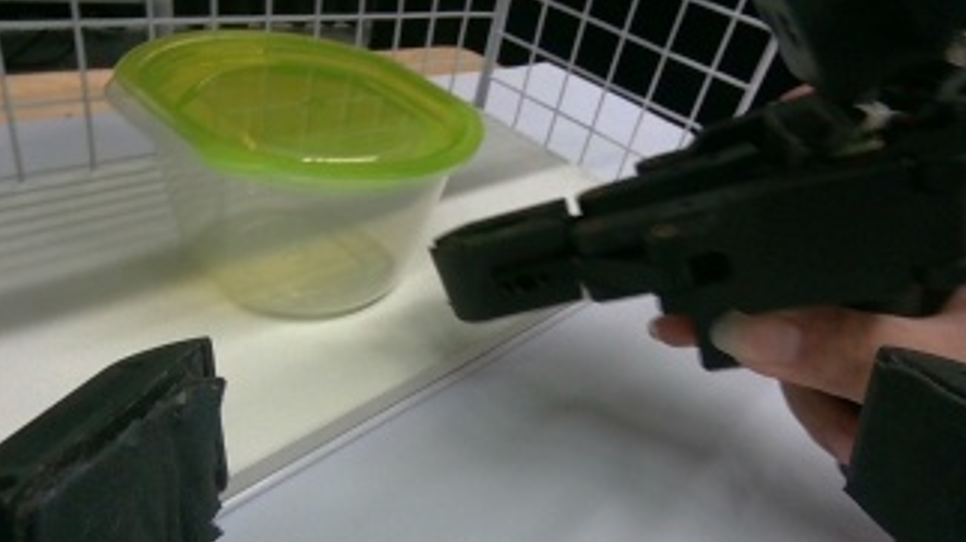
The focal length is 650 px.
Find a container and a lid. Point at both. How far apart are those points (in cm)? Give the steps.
Container: pixel (315, 142), depth: about 22.6 cm
Lid: pixel (291, 106), depth: about 22.5 cm
Gap in the image plane: about 1.5 cm
Depth gap = 22.6 - 22.5 = 0.1 cm
Straight-line distance = sqrt(gap in the image plane^2 + depth gap^2) = sqrt(1.5^2 + 0.1^2) = 1.5 cm
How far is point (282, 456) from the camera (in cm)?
17.6
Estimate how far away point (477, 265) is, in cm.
17.6
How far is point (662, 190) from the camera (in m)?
0.177
